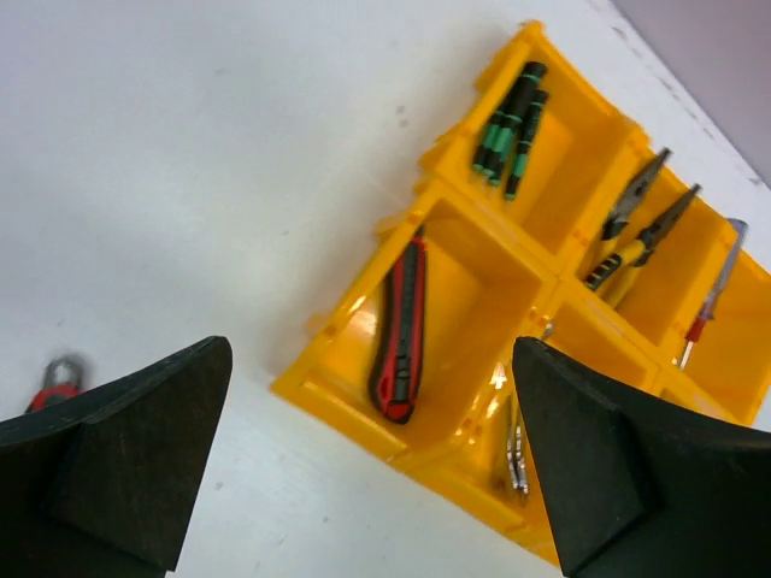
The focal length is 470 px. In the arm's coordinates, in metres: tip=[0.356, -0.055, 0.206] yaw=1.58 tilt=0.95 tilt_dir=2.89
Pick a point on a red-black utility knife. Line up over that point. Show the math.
Red-black utility knife: pixel (394, 379)
Where the gripper would land: (288, 323)
Gap right in the picture ≈ 0.077 m
Gap up in the picture ≈ -0.043 m
Picture right, in the arm's axes = (cos(yaw), sin(yaw)) = (cos(1.58), sin(1.58)) = (-0.009, 1.000)
Picture up, in the arm's axes = (-sin(yaw), cos(yaw)) = (-1.000, -0.009)
Move = gap right × picture right + gap up × picture up = 0.077 × (-0.009, 1.000) + (-0.043) × (-1.000, -0.009) = (0.042, 0.077) m
New position = tip + move = (0.356, -0.055) + (0.042, 0.077) = (0.398, 0.022) m
Length of the move = √(0.042² + 0.077²) = 0.088 m
Already lined up (within 0.02 m)? 0.088 ≥ 0.02, so no
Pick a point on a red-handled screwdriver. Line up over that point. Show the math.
Red-handled screwdriver: pixel (729, 264)
Where the gripper would land: (288, 323)
Gap right in the picture ≈ 0.387 m
Gap up in the picture ≈ 0.047 m
Picture right, in the arm's axes = (cos(yaw), sin(yaw)) = (cos(1.58), sin(1.58)) = (-0.009, 1.000)
Picture up, in the arm's axes = (-sin(yaw), cos(yaw)) = (-1.000, -0.009)
Move = gap right × picture right + gap up × picture up = 0.387 × (-0.009, 1.000) + 0.047 × (-1.000, -0.009) = (-0.050, 0.387) m
New position = tip + move = (0.356, -0.055) + (-0.050, 0.387) = (0.306, 0.332) m
Length of the move = √((-0.050)² + 0.387²) = 0.390 m
Already lined up (within 0.02 m)? 0.390 ≥ 0.02, so no
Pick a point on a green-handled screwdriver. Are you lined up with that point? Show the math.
Green-handled screwdriver: pixel (531, 121)
Where the gripper would land: (288, 323)
Gap right in the picture ≈ 0.200 m
Gap up in the picture ≈ 0.166 m
Picture right, in the arm's axes = (cos(yaw), sin(yaw)) = (cos(1.58), sin(1.58)) = (-0.009, 1.000)
Picture up, in the arm's axes = (-sin(yaw), cos(yaw)) = (-1.000, -0.009)
Move = gap right × picture right + gap up × picture up = 0.200 × (-0.009, 1.000) + 0.166 × (-1.000, -0.009) = (-0.168, 0.199) m
New position = tip + move = (0.356, -0.055) + (-0.168, 0.199) = (0.188, 0.144) m
Length of the move = √((-0.168)² + 0.199²) = 0.260 m
Lined up (within 0.02 m)? 0.260 ≥ 0.02, so no
